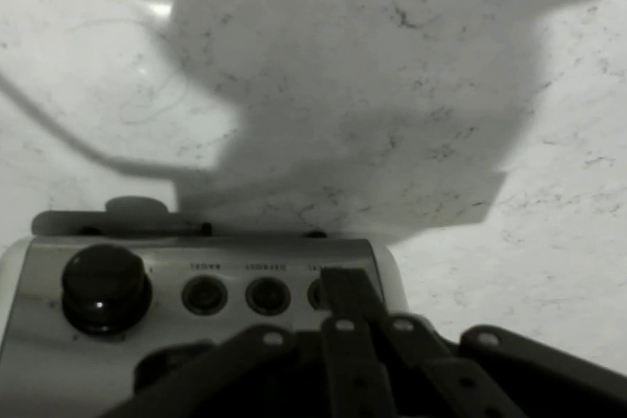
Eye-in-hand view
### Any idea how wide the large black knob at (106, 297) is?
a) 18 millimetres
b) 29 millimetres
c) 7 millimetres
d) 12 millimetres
b

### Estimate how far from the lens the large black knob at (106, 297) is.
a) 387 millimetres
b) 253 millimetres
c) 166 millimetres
c

